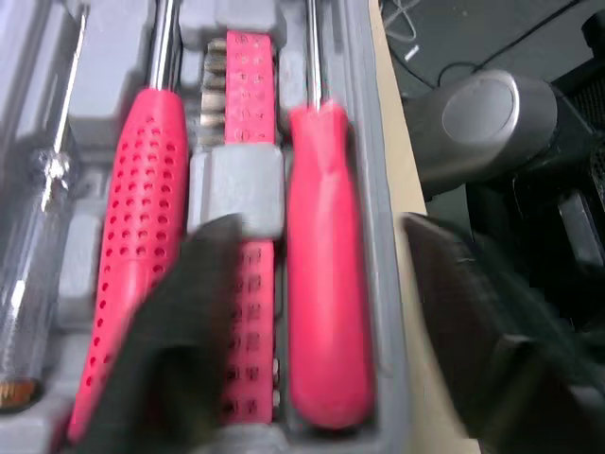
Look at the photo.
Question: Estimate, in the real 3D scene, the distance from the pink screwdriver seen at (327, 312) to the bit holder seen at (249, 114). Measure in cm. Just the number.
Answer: 6.8

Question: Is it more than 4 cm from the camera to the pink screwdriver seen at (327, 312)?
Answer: Yes.

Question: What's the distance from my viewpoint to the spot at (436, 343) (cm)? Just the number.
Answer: 8.5

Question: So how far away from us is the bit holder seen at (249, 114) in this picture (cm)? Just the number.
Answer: 11.9

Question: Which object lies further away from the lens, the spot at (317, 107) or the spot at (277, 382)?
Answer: spot at (317, 107)

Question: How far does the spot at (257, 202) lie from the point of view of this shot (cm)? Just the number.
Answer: 10.6

